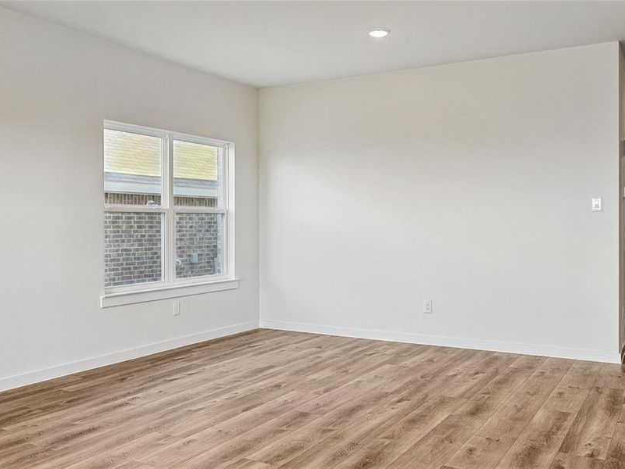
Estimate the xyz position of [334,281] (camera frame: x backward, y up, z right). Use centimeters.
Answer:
(-626, -49, 23)

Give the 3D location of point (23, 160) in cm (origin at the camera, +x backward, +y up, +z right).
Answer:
(-425, 52, -205)

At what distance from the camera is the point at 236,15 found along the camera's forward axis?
4.22m

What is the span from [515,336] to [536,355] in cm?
24

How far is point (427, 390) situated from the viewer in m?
4.14

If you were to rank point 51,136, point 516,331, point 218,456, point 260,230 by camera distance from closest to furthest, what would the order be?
point 218,456, point 51,136, point 516,331, point 260,230

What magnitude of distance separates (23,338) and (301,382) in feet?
6.58

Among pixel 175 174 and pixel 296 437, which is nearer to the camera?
pixel 296 437

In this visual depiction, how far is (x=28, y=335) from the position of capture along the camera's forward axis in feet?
14.0

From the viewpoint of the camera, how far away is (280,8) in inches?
160

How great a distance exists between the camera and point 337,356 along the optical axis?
523 centimetres

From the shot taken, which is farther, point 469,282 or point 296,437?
point 469,282

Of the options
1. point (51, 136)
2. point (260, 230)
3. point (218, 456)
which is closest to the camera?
point (218, 456)

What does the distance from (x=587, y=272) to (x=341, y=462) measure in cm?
317

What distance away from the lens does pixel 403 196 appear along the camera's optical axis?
586 centimetres

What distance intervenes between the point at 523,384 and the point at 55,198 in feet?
12.1

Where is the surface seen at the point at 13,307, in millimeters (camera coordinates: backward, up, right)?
(-4189, -511, -2090)

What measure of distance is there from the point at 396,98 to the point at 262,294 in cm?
257

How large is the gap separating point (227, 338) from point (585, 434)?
3644mm

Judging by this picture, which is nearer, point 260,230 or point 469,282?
point 469,282

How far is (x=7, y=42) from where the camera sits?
13.6 ft

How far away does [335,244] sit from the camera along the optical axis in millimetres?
6258

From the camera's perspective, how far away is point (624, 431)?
3310 millimetres
